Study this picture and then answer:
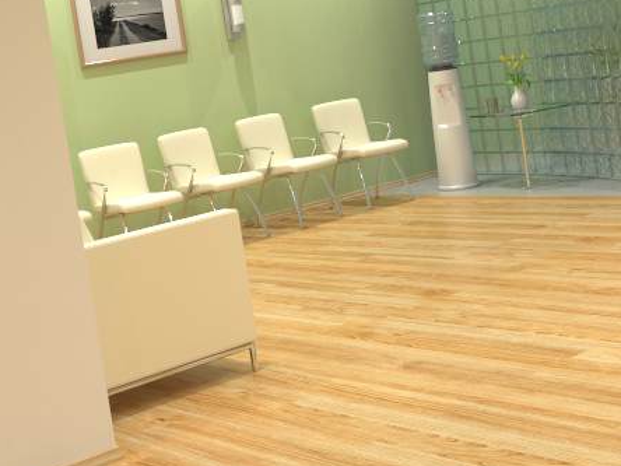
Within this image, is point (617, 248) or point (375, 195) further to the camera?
point (375, 195)

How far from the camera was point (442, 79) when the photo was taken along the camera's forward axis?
10456 millimetres

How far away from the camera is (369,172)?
11138 mm

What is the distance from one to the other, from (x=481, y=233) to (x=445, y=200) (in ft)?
5.55

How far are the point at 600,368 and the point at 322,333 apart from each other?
5.25 ft

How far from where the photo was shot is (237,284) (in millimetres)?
5588

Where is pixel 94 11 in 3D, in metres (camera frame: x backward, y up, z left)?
(-9.25, 1.68, 1.64)

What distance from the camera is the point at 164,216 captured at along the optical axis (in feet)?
31.9

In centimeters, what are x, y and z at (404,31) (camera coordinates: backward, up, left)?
(-1139, 185, -87)

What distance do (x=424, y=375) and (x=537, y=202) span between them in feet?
14.2

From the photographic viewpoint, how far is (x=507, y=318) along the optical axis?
6026 millimetres

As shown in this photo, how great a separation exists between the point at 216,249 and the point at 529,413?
1600mm

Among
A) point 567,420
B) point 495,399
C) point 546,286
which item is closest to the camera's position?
point 567,420

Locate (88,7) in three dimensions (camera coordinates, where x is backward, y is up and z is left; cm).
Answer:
(-921, 170, 168)

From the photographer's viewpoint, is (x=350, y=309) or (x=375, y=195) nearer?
(x=350, y=309)

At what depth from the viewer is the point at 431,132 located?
11635mm

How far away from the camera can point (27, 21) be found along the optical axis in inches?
173

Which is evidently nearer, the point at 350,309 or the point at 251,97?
the point at 350,309

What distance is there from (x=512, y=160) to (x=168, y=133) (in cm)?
313

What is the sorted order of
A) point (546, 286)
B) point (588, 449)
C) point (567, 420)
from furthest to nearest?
point (546, 286), point (567, 420), point (588, 449)

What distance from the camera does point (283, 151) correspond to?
33.4 feet

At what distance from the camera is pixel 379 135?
11.2m

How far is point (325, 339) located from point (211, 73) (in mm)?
4365
